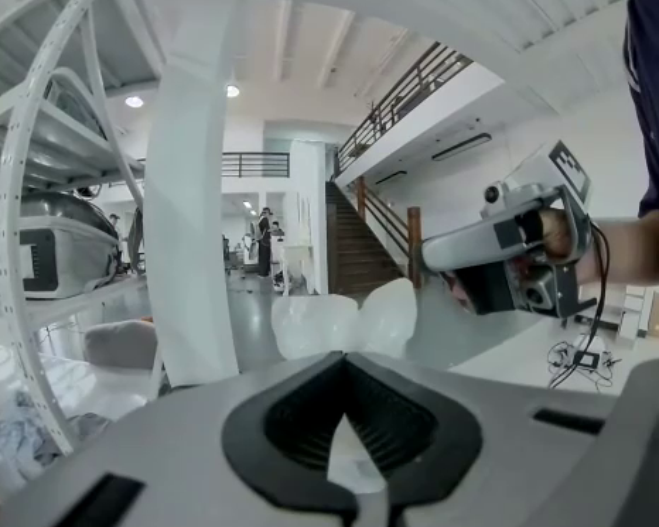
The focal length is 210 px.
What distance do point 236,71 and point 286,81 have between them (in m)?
1.352

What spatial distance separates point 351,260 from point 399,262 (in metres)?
1.040

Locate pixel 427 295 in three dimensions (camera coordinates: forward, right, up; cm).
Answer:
(279.4, 137.2, -46.9)

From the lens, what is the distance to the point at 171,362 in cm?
61.8

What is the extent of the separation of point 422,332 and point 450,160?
11.052 feet

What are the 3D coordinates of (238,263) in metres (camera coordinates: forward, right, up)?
(5.114, -2.271, -0.014)

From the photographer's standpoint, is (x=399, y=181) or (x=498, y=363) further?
(x=399, y=181)

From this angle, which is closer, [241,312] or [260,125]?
[241,312]

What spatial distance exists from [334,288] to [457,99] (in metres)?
2.873

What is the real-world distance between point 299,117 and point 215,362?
20.126 feet

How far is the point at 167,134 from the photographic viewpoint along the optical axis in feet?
1.741

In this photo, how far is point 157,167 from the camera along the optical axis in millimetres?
539

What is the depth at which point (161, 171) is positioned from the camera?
21.47 inches

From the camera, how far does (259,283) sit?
393.9 centimetres

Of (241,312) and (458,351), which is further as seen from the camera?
(241,312)

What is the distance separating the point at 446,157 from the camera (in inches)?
127.51

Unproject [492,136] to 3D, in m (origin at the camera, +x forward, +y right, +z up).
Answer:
(2.505, 2.586, 2.016)

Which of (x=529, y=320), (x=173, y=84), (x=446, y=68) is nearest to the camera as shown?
(x=173, y=84)

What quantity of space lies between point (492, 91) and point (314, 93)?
5.038m

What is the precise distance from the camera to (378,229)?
4.434 metres

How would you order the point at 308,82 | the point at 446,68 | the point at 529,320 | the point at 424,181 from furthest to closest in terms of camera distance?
the point at 308,82
the point at 424,181
the point at 446,68
the point at 529,320

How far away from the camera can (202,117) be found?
55.5 centimetres

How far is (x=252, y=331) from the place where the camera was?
198.7 centimetres
